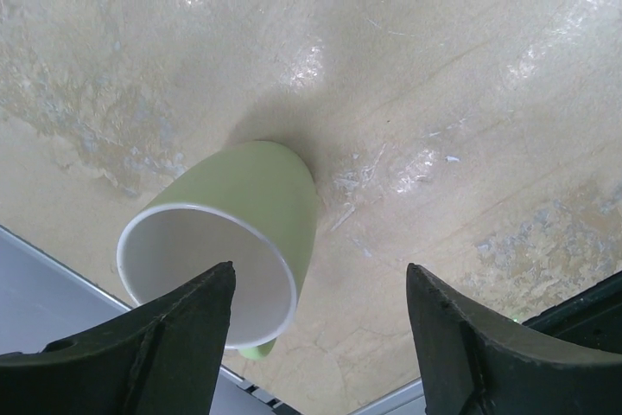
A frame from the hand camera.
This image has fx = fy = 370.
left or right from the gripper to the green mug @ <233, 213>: left
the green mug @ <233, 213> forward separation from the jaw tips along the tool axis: 1.2 centimeters
